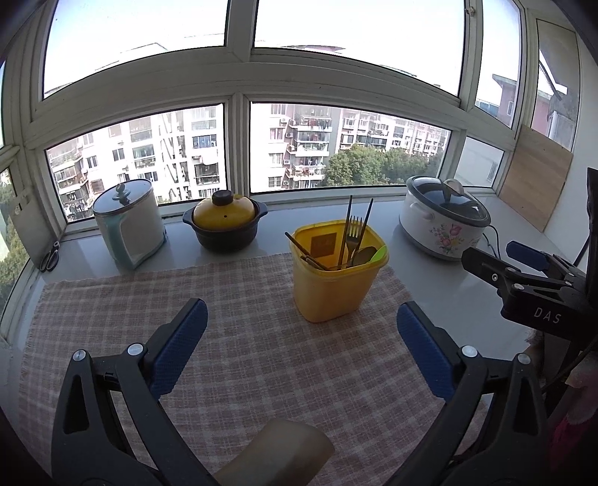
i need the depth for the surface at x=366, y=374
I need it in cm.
Approx. 30.9 cm.

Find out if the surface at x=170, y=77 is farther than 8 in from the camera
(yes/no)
Yes.

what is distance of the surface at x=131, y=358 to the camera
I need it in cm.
Approx. 5.7 cm.

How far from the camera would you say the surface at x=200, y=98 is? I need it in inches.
Approx. 17.8 in.

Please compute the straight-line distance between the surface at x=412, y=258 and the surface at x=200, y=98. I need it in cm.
Approx. 67.0 cm.

